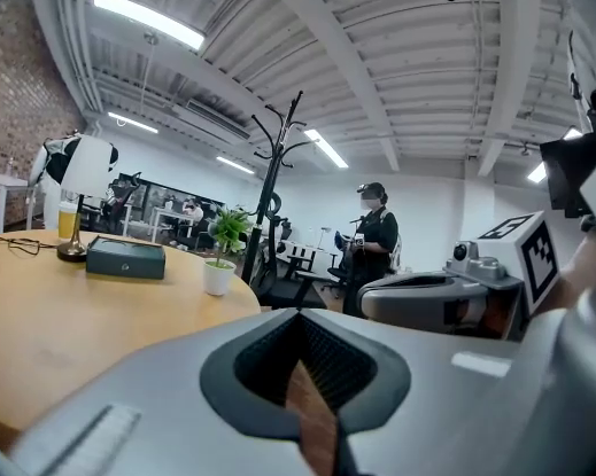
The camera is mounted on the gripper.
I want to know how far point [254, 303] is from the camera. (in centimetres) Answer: About 55.7 cm.
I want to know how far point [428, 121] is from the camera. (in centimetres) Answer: About 194.2 cm.
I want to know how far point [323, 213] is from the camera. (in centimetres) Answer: About 425.4 cm.
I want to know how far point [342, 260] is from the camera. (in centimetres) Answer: About 365.6 cm.
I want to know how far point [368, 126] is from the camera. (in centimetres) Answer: About 260.4 cm.
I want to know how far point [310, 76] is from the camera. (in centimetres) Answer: About 178.7 cm.
